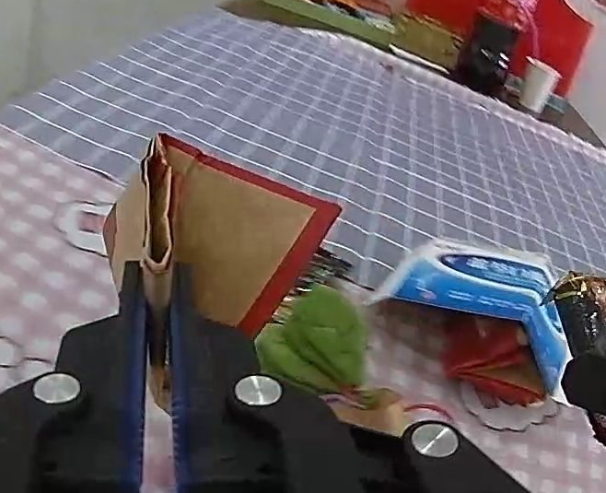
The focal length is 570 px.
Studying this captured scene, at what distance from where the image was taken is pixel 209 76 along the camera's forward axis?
25.74 inches

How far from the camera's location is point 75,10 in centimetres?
141.7

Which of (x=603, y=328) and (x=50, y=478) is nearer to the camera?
(x=50, y=478)

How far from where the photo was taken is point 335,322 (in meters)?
0.328

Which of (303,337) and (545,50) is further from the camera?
(545,50)

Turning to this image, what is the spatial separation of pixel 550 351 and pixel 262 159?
31.5 cm

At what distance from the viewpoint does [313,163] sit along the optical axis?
1.844 feet

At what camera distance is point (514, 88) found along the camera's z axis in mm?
1120

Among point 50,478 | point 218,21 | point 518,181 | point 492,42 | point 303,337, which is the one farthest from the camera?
point 492,42

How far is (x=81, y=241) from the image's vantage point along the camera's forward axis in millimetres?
354

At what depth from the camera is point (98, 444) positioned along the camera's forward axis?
0.073 meters

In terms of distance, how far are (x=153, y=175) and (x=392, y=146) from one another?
55.7 centimetres

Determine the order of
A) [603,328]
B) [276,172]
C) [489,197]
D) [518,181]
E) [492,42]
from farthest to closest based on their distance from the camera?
[492,42]
[518,181]
[489,197]
[276,172]
[603,328]

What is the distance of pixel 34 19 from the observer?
1.452 metres

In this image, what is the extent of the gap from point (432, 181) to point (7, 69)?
4.448 ft

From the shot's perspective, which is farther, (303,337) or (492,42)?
(492,42)

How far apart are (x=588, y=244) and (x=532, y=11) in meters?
0.559

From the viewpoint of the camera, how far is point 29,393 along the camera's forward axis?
7.5 cm

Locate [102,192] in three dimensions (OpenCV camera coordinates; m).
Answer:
(-0.148, -0.039, 0.403)

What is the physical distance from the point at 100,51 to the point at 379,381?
1427 mm

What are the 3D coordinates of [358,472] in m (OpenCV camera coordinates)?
(0.009, 0.030, 0.072)

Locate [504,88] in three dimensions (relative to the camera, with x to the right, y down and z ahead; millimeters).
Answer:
(435, -305, 1112)

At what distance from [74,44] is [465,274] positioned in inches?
57.58
